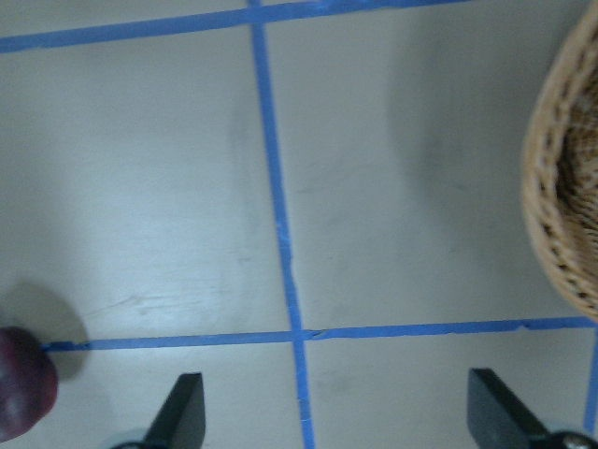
From the fingertips, the distance to the basket at (x=551, y=136) comes to 169 millimetres.
The side offset from the fingertips to the maroon apple at (x=28, y=371) works out to 223 millimetres to the left.
The remaining forward travel before the fingers are even with the maroon apple at (x=28, y=371) is 166 millimetres.
